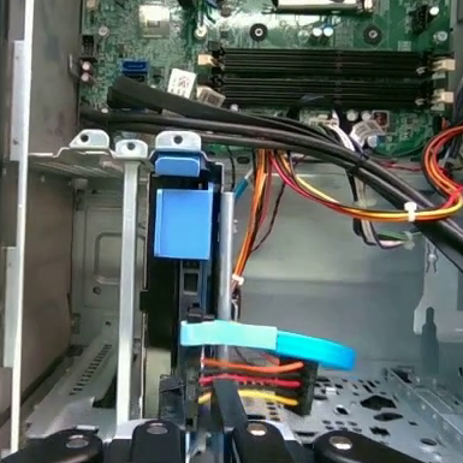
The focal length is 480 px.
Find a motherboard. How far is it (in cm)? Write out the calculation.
Location: (291, 16)
Edge pixels: (82, 27), (449, 36)
Apparent size = √((449 - 82)² + (36 - 27)²) = 367 px
True size ≈ 24.7 cm
Depth = focal length × true size / apparent size = 480 × 24.7 / 367 = 32.3 cm
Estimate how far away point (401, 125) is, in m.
0.32
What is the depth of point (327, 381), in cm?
31.9
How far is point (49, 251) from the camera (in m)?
0.29
